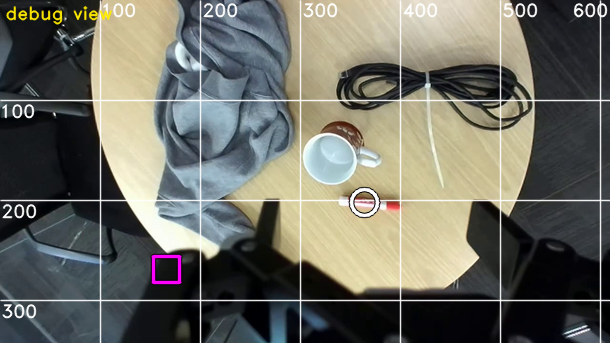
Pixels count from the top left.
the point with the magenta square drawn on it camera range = 101 millimeters.
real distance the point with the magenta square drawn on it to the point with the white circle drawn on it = 603 millimeters.
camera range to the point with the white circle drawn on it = 684 millimeters.
